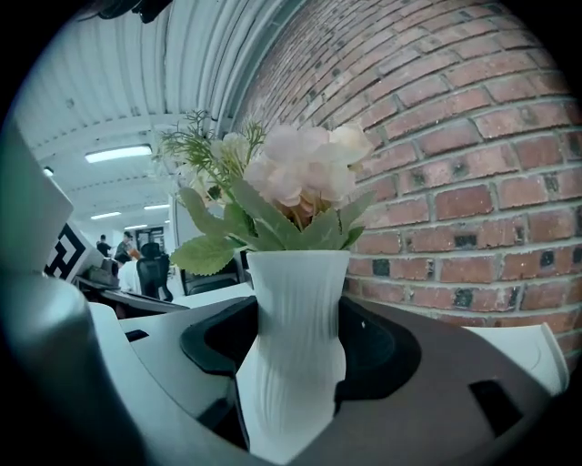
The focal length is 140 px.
line length the white ribbed vase at (x=296, y=309) to the spot at (x=347, y=122) ... 42.0 cm
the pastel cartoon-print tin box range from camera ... no pastel cartoon-print tin box visible
